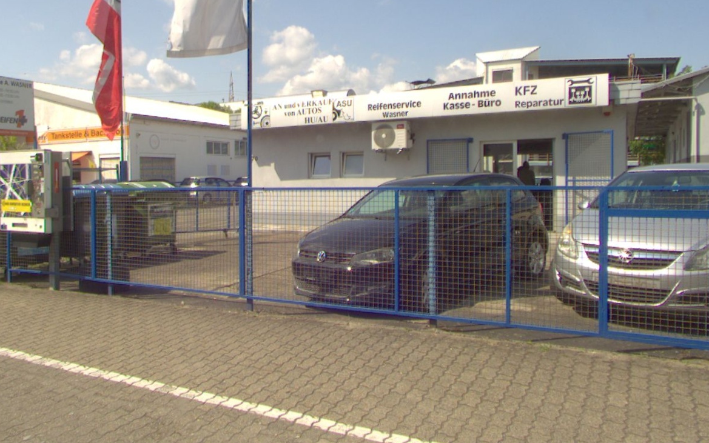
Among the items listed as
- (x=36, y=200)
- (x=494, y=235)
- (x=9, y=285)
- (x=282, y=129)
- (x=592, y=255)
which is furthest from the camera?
(x=282, y=129)

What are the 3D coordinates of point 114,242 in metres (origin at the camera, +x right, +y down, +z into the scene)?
(-3.00, 0.26, 7.14)

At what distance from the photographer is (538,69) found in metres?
77.1

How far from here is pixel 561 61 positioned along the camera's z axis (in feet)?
244

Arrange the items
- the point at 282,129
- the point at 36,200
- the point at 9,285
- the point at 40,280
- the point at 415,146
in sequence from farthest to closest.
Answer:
the point at 282,129 > the point at 415,146 > the point at 40,280 > the point at 9,285 > the point at 36,200

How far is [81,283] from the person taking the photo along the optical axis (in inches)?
297

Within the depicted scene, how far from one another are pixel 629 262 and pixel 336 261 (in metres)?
2.51

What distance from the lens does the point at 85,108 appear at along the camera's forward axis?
1169 inches

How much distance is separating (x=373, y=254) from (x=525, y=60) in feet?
246

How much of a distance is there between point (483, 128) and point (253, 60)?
931 cm

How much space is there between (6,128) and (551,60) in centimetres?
7253

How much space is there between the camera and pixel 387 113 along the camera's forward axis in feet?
48.0

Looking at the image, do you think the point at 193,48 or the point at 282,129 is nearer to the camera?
the point at 193,48

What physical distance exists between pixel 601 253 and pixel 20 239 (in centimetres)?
667

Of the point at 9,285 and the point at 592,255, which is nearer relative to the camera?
the point at 592,255

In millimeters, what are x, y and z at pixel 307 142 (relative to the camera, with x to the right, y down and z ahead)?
(-1315, -2090, 16348)

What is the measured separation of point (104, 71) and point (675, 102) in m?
32.0

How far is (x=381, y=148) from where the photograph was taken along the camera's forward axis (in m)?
14.9

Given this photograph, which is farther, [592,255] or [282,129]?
[282,129]

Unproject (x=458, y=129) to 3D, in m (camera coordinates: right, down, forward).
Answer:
(2.46, -2.14, 14.73)

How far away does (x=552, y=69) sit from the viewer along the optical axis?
7919cm

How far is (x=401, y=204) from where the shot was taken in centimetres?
548

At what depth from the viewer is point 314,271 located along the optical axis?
600 centimetres
